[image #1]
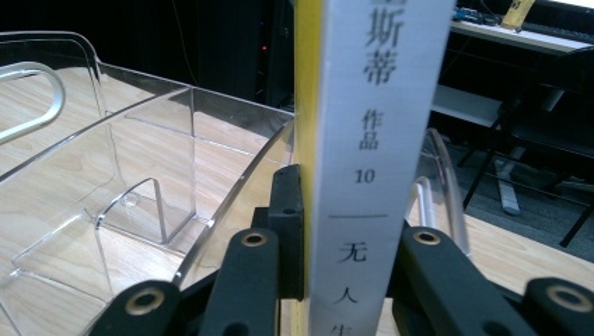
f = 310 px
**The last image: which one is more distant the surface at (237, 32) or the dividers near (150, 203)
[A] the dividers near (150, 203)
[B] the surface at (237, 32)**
B

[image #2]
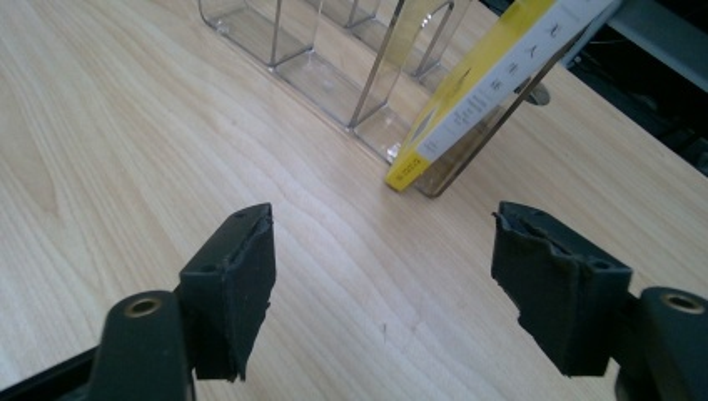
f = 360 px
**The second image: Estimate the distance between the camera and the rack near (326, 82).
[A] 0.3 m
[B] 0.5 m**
A

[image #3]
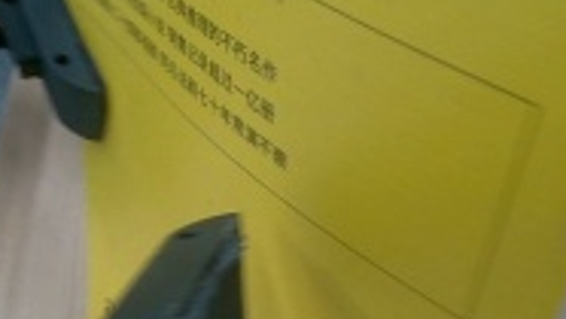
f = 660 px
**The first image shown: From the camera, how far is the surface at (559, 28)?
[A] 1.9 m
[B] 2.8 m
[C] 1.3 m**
C

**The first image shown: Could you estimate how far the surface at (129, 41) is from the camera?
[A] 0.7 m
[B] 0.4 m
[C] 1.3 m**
C

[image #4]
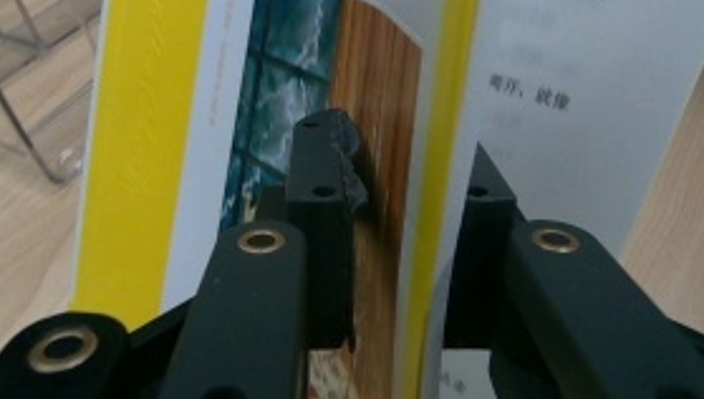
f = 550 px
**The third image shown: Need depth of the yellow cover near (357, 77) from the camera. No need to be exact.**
0.1 m

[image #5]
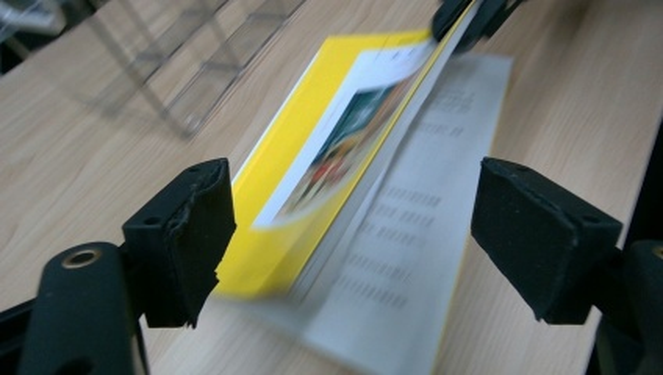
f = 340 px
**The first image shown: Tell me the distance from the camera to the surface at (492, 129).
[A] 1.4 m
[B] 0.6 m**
A

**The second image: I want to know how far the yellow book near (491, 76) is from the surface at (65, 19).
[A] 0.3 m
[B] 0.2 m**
A

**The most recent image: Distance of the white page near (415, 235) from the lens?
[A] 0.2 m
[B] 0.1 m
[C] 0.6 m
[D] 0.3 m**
A

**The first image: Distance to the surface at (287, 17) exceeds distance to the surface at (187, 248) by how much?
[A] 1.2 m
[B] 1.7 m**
A

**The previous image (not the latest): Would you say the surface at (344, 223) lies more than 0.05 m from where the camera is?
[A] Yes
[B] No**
A

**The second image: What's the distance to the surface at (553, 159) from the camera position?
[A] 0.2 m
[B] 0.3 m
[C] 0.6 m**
B

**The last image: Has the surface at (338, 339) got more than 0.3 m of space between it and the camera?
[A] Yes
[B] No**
B

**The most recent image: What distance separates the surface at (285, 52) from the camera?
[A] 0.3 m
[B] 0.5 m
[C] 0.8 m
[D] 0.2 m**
A

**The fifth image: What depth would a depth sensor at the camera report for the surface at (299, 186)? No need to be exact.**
0.2 m

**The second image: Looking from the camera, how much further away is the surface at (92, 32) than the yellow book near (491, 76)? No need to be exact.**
0.1 m

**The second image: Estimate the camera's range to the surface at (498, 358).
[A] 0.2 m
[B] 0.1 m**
A

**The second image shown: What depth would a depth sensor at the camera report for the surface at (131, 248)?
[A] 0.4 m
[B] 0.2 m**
B

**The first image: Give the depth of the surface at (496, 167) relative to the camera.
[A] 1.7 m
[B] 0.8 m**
A

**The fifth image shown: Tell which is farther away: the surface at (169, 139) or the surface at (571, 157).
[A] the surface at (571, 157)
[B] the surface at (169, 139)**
B

